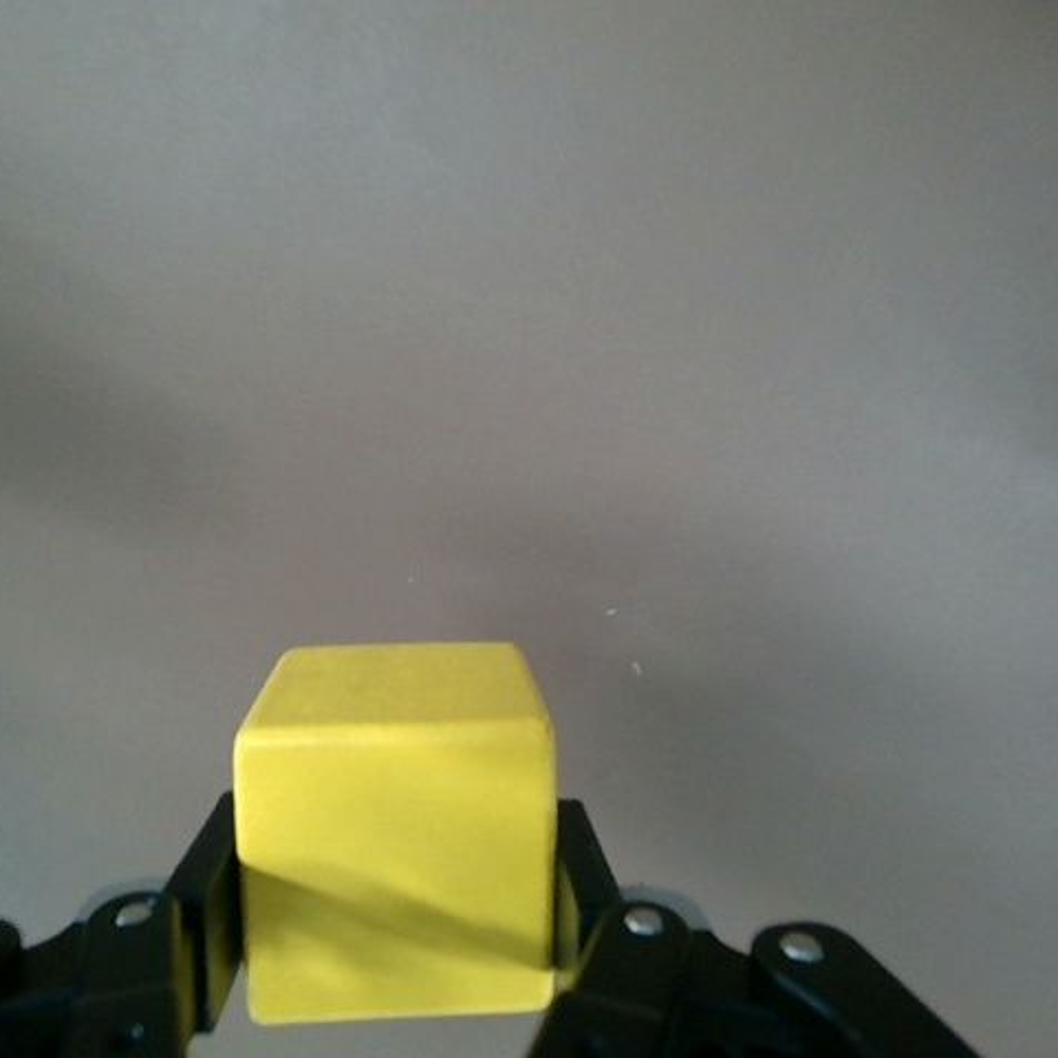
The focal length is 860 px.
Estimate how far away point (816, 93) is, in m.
0.324
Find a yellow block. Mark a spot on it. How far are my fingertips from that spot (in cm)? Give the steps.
Where the fingertips would meet: pixel (410, 842), depth ≈ 16.4 cm
Yellow block: pixel (397, 827), depth ≈ 13.6 cm
Ahead = object depth - fingertip depth = 13.6 - 16.4 = -2.8 cm
Right of the fingertips ≈ 0.0 cm
Down from the fingertips ≈ -1.3 cm
Straight-line distance = sqrt(ahead^2 + right^2 + down^2) = sqrt((-2.8)^2 + 0.0^2 + (-1.3)^2) = 3.1 cm
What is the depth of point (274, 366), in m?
0.366
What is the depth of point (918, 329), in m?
0.344
